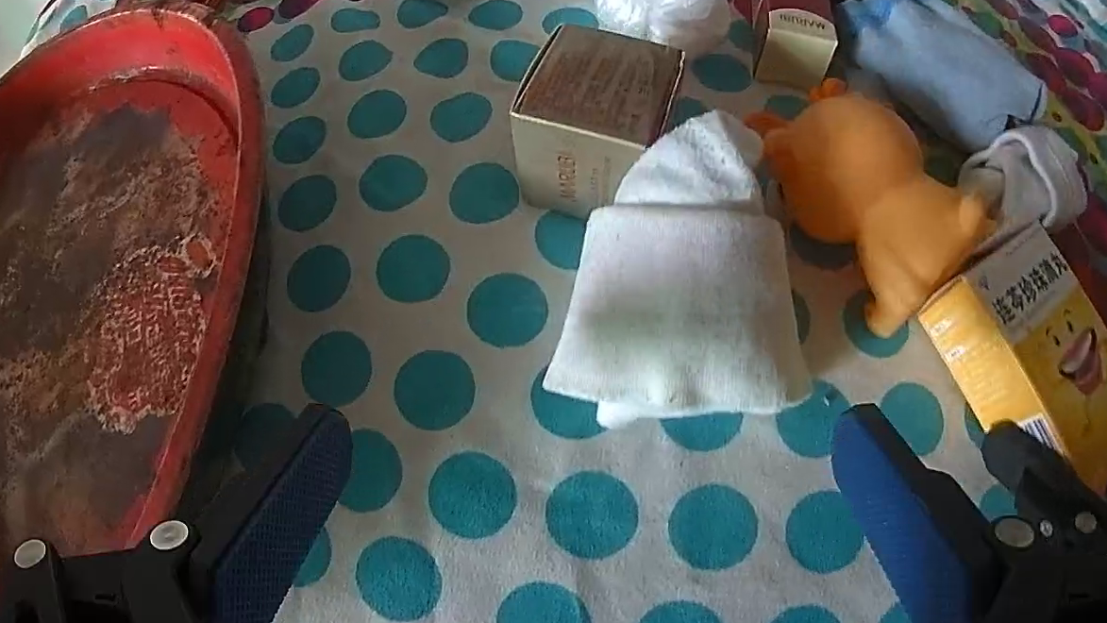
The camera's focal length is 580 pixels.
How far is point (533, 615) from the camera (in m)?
0.133
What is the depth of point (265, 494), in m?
0.072
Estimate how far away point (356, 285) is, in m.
0.183
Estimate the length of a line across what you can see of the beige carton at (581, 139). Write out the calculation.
Physical span ≈ 6.0 cm
Edge pixels: (560, 211), (613, 33)
Span in pixels = √((613 − 560)² + (211 − 33)²) = 186 px
